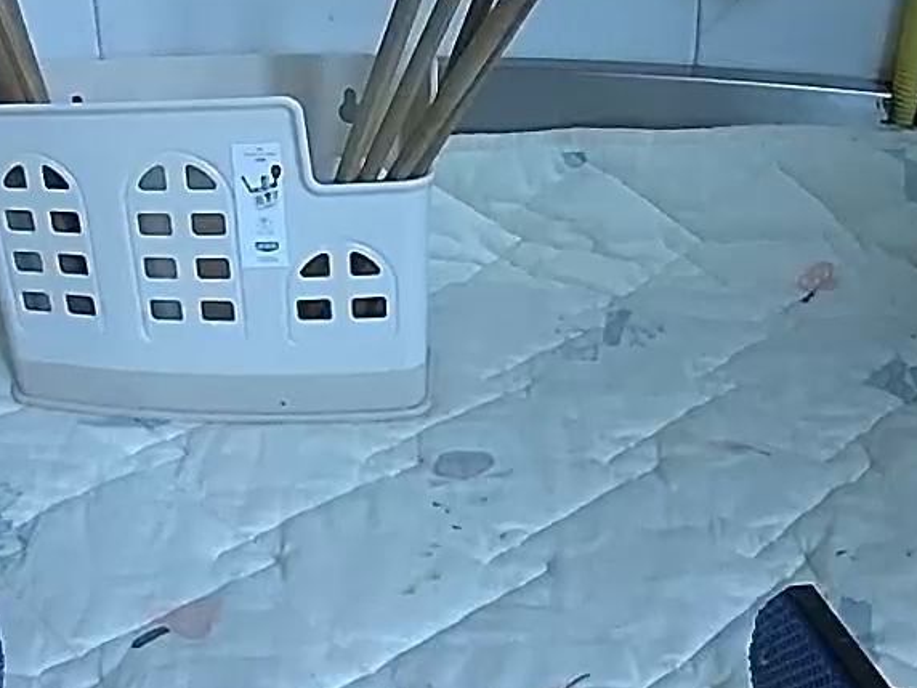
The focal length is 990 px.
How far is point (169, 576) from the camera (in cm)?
34.2
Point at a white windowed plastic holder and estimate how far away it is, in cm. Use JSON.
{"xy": [180, 260], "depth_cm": 39.5}
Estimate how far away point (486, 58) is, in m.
0.329
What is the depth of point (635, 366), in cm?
45.5
